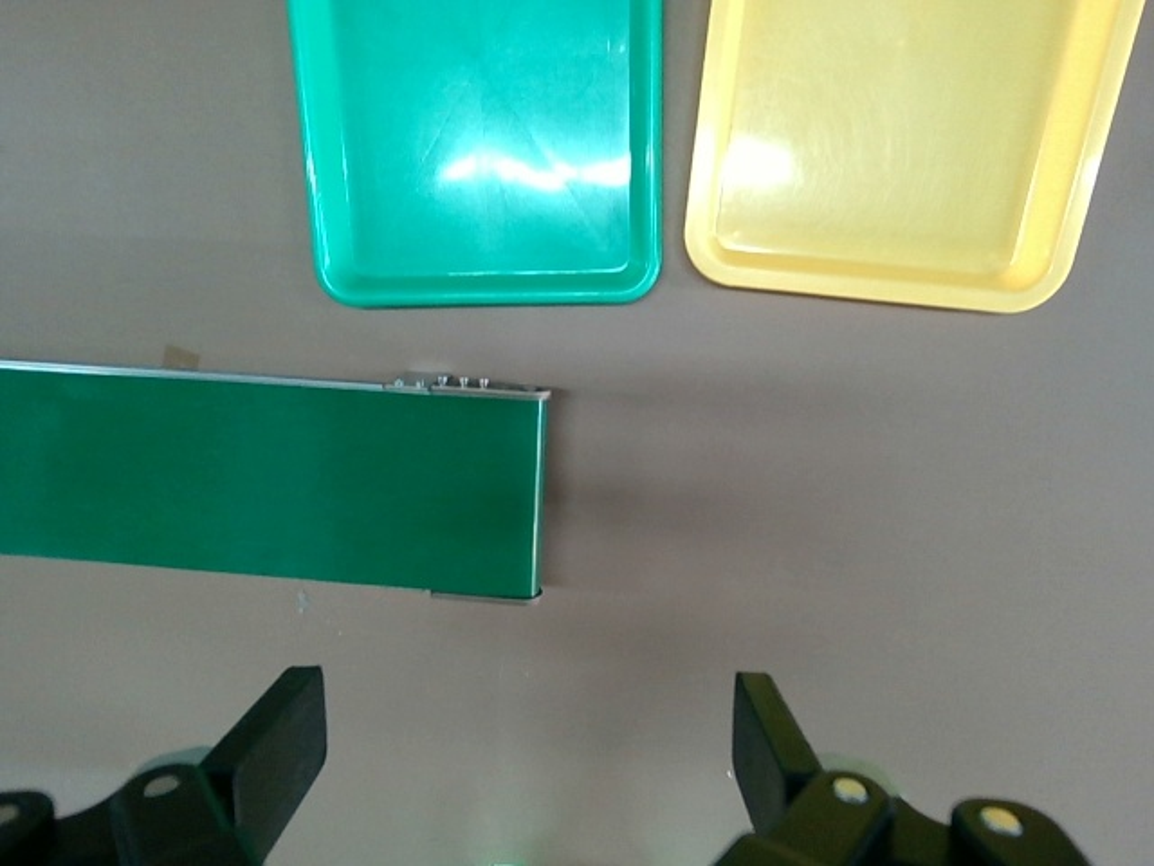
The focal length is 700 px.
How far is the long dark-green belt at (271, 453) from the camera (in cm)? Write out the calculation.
Real span ≈ 15.1 cm
Edges: (265, 576), (275, 378)
Apparent span = sqrt((275 - 265)^2 + (576 - 378)^2) = 198 px
Distance from the camera = focal length * real span / apparent span = 700 * 15.1 / 198 = 53.4 cm
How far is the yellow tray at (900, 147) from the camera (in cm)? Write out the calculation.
Real span ≈ 26.8 cm
Edges: (696, 120), (1100, 160)
Apparent span = sqrt((1100 - 696)^2 + (160 - 120)^2) = 406 px
Distance from the camera = focal length * real span / apparent span = 700 * 26.8 / 406 = 46.2 cm
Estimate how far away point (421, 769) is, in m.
0.646
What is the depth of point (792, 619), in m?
0.581
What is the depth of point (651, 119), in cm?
47.9
